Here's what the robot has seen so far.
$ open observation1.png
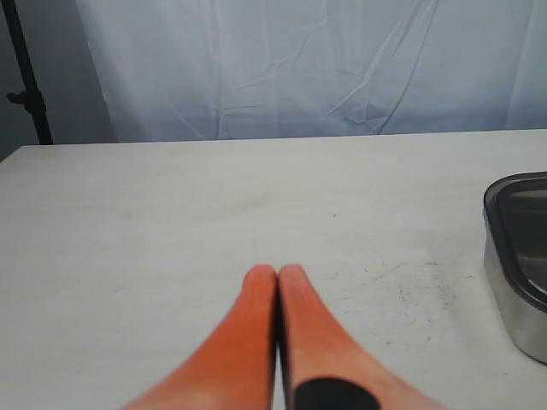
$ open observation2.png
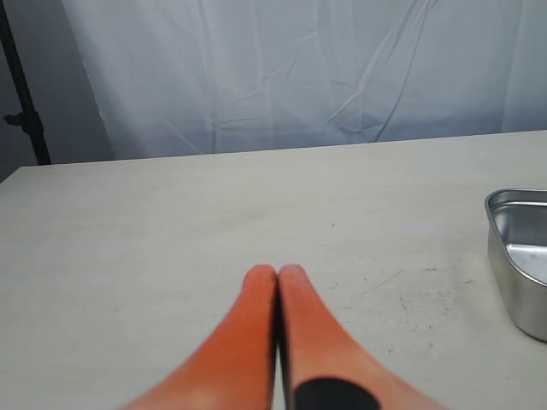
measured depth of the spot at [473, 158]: 0.632 m
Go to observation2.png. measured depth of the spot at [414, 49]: 0.685 m
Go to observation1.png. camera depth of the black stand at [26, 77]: 0.689 m
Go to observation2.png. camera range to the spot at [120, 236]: 0.514 m
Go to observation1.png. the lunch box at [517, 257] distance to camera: 0.317 m
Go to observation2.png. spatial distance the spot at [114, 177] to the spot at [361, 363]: 0.651 m
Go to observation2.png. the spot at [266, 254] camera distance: 0.460 m
